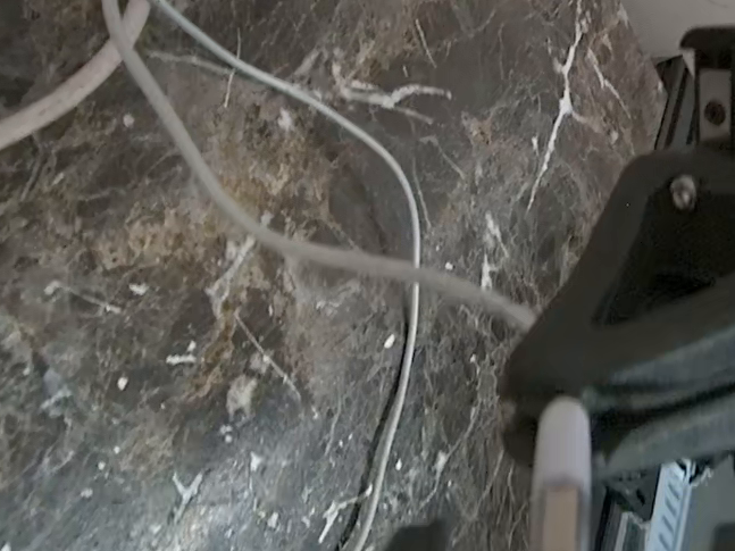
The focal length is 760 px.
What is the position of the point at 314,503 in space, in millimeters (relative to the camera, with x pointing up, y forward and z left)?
(-80, 334, 15)

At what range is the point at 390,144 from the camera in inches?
15.48

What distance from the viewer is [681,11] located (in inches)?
25.71

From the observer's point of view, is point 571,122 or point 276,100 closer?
point 276,100

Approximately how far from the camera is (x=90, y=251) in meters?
0.291

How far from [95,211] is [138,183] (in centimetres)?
1.8

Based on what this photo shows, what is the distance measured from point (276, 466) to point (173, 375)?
0.053 m

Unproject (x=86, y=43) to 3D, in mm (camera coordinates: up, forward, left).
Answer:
(79, 299, 95)

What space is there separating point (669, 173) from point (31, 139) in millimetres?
213

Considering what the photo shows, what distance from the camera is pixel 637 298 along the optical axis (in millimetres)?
144

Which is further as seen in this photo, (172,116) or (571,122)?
(571,122)

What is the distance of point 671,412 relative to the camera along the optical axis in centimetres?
11.3

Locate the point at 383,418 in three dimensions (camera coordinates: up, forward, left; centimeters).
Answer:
(-5.7, 36.4, -1.1)

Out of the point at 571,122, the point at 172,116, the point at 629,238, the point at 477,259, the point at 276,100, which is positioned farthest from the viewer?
the point at 571,122

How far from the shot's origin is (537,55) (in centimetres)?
50.3

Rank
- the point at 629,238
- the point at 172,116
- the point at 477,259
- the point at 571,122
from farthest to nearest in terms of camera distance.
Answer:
1. the point at 571,122
2. the point at 477,259
3. the point at 172,116
4. the point at 629,238

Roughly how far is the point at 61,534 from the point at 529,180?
0.298 m

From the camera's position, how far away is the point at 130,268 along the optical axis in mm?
298

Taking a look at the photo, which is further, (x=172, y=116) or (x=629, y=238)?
(x=172, y=116)

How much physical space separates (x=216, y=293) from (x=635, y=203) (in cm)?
20.1

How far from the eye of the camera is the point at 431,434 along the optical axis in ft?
1.251

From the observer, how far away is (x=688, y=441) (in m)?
0.114

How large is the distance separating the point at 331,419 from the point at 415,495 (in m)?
0.056
